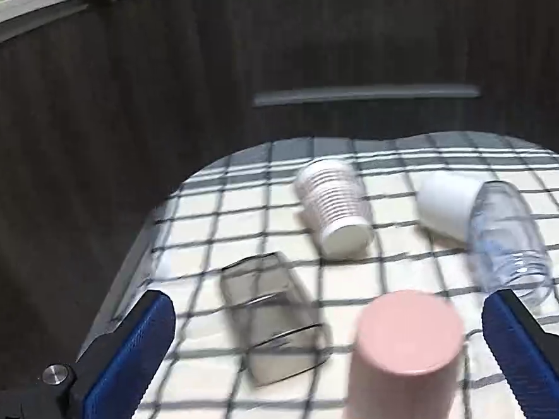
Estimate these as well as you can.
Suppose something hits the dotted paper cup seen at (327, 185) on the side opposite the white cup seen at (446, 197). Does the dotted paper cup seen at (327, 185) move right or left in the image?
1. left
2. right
2
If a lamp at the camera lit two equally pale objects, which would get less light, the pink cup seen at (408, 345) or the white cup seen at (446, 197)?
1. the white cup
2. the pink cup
1
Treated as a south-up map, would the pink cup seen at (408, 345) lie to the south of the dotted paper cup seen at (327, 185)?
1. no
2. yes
1
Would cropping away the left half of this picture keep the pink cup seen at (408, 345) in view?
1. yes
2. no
1
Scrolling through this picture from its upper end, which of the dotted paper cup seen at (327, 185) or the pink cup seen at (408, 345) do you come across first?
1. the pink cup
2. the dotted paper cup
2
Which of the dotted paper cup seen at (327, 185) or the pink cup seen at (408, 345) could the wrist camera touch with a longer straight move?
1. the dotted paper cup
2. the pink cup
1
